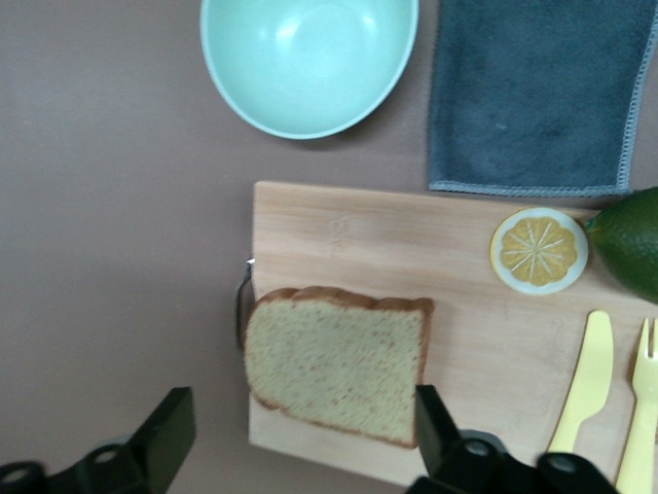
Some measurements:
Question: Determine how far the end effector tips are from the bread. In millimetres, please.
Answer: around 141 mm

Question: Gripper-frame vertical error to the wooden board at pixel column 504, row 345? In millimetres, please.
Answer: 22 mm down

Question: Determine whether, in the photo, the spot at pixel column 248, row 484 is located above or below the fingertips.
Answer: below

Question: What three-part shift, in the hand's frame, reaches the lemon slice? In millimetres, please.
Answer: 147 mm to the right; 46 mm up; 100 mm forward

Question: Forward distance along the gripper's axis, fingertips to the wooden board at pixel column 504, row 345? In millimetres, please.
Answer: around 114 mm

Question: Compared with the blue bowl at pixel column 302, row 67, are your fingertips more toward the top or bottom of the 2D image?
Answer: bottom

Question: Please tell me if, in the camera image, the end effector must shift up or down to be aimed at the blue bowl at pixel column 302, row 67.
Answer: up

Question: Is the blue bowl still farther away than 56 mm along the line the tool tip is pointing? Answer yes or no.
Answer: yes

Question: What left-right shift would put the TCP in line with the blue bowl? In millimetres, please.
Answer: 8 mm to the left

